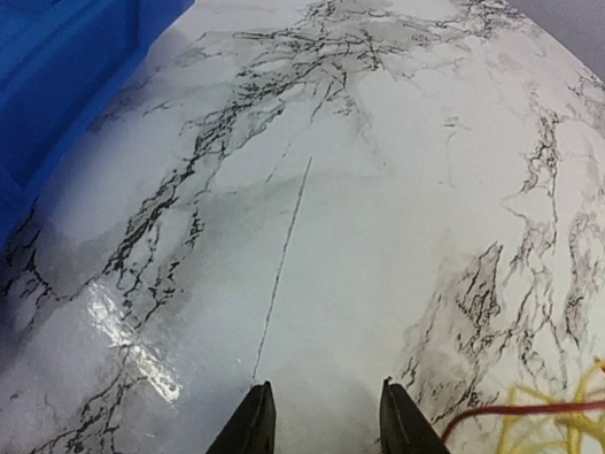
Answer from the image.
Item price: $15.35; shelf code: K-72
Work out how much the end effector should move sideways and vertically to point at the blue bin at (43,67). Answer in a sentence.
It needs 7.0 cm left and 8.6 cm up.
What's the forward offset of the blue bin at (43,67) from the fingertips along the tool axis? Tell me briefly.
1.8 cm more.
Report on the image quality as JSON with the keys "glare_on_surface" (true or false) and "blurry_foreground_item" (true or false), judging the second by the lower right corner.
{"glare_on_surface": true, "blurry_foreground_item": true}
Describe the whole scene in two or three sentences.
A glossy white surface with dark, marble-like veins fills most of the view. A blue plastic object, which looks like part of a bin, stands at the upper left, and yellow and red strands show at the lower right. Two black gripper tips reach in from the bottom edge.
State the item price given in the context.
$15.35
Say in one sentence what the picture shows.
The picture shows a robot gripper's view of a mostly bare, marble-patterned surface with something blue on one side and thin yellow and red strands on the other.
